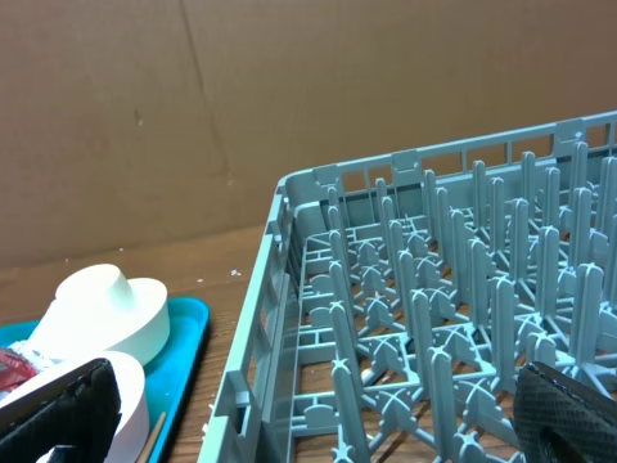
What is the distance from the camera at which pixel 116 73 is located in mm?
554

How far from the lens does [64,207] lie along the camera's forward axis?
25.67 inches

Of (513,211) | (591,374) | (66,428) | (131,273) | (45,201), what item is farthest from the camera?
(45,201)

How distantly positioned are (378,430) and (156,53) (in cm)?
51.2

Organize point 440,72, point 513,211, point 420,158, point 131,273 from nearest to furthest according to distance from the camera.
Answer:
point 513,211, point 420,158, point 440,72, point 131,273

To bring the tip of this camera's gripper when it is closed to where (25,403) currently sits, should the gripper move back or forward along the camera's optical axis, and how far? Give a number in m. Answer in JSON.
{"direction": "back", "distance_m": 0.024}

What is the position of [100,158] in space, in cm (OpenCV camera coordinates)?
(-30.3, -10.6, 61.2)

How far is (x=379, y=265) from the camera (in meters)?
0.446

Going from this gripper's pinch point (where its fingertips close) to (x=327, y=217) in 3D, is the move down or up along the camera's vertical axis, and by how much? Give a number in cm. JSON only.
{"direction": "up", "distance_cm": 5.1}

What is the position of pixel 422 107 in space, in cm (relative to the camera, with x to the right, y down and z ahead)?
(15.4, -16.8, 55.9)

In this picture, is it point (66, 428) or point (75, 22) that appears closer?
point (66, 428)

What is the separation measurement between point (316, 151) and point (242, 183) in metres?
0.121

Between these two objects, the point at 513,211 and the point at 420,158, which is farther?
the point at 420,158

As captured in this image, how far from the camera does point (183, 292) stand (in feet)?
1.675

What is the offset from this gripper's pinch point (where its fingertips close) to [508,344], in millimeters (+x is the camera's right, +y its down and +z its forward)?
(130, 39, 175)

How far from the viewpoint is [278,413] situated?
0.267 metres

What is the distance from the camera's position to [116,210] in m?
0.649

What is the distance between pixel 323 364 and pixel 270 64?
15.16 inches

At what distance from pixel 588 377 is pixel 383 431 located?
0.141m

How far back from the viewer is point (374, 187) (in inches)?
20.31

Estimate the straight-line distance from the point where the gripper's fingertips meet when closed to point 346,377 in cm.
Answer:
13.7

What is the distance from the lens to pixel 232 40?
0.530 meters

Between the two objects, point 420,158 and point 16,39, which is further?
point 16,39

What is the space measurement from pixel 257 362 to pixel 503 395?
16.7 centimetres

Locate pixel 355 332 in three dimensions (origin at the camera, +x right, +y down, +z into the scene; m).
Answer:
(0.039, 0.084, 0.346)

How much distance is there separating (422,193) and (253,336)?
31.7cm

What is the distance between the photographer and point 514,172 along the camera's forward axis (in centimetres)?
46.7
